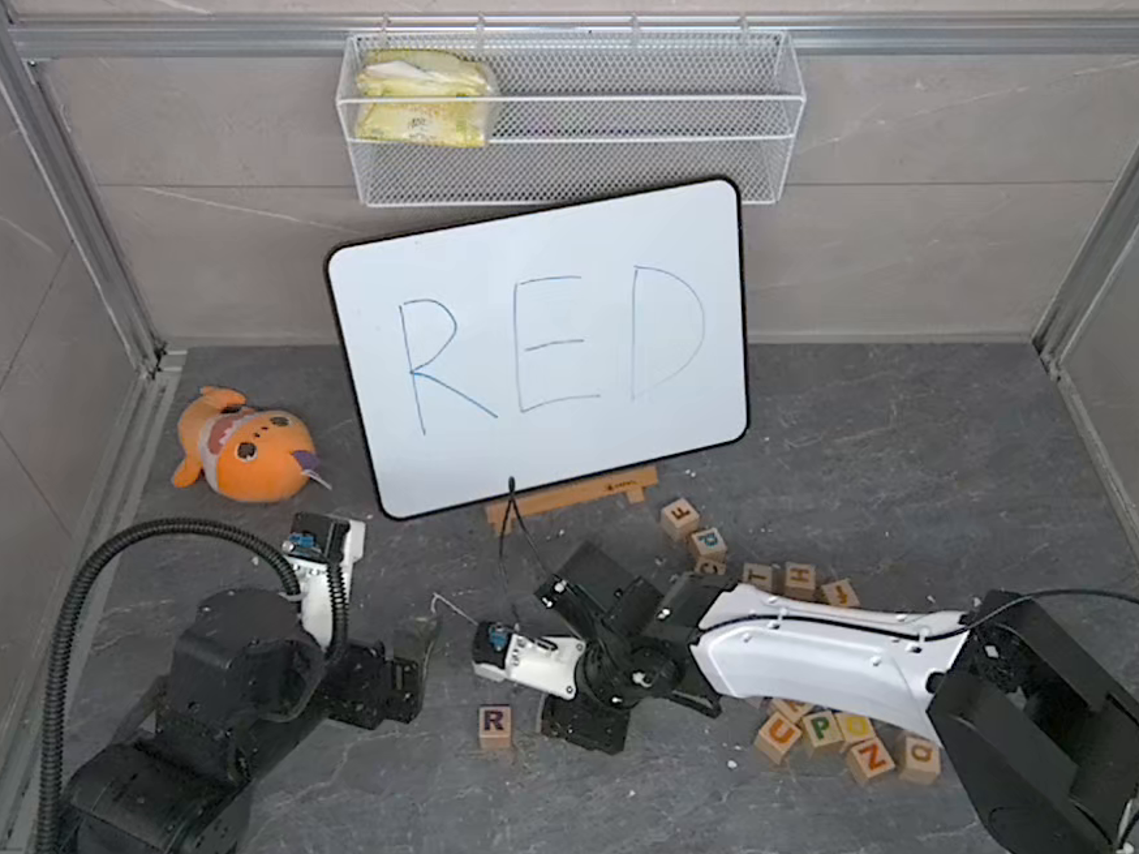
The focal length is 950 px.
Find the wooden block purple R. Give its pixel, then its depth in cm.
(498, 725), 88.2 cm
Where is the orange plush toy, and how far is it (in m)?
(254, 455), 1.015 m
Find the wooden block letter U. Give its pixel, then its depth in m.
(778, 736), 0.875 m
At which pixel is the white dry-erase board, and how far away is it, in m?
(507, 355), 0.953 m
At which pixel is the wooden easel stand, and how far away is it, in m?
(634, 486), 1.038 m
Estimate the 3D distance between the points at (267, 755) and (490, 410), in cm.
47.5
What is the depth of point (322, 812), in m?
0.862
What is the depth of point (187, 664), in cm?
52.1
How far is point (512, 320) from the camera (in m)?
0.949
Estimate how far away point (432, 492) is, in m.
0.989
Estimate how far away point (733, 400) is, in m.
1.035
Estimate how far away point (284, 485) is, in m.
1.027
